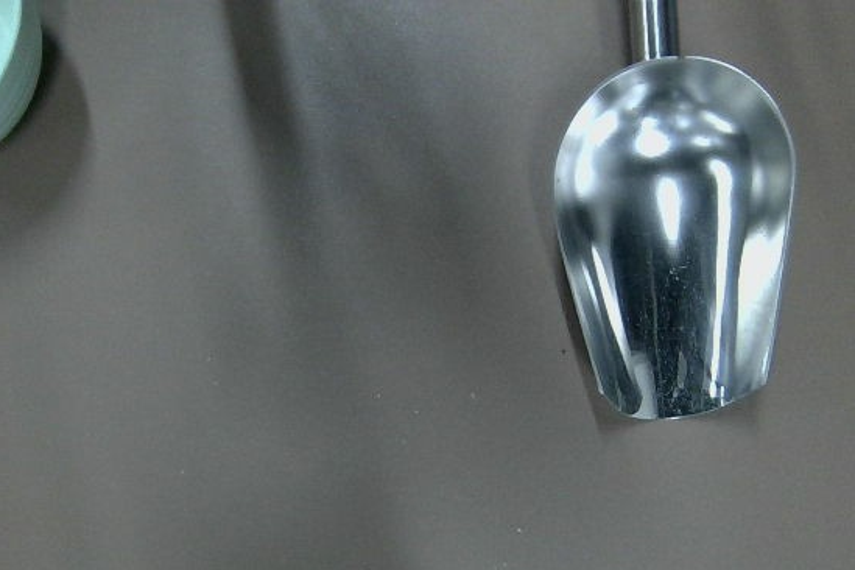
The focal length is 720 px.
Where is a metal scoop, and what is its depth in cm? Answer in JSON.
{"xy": [675, 164], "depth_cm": 29.4}
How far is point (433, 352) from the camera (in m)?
0.331
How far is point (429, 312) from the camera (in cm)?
33.3
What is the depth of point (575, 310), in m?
0.327
